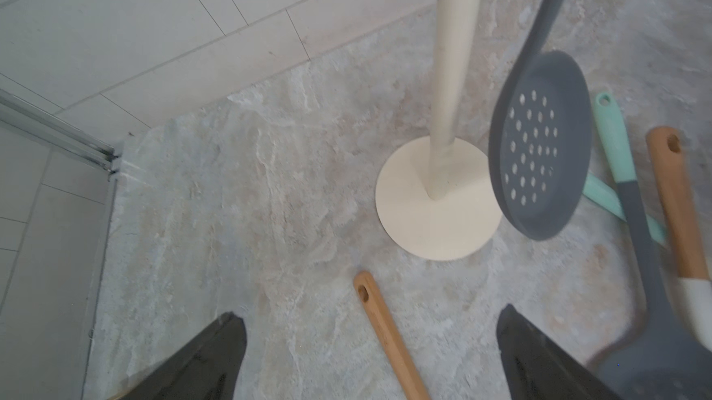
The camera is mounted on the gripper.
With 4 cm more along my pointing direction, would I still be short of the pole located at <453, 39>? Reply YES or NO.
YES
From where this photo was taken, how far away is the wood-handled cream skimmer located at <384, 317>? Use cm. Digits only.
25.0
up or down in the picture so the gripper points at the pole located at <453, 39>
up
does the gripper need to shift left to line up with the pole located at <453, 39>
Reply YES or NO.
NO
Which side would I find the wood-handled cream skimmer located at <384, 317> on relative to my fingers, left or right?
right
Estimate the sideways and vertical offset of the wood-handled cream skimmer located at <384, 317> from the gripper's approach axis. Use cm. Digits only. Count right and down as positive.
[1.1, 14.0]
